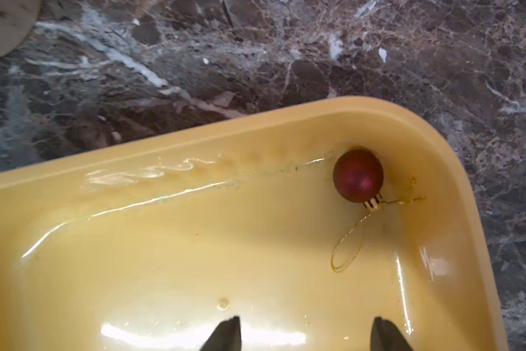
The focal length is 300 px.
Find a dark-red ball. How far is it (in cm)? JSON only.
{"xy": [358, 170], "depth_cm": 15.7}
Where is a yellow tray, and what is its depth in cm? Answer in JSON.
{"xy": [68, 271], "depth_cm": 16.3}
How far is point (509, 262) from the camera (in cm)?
18.7
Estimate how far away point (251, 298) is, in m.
0.169
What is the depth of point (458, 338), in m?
0.146
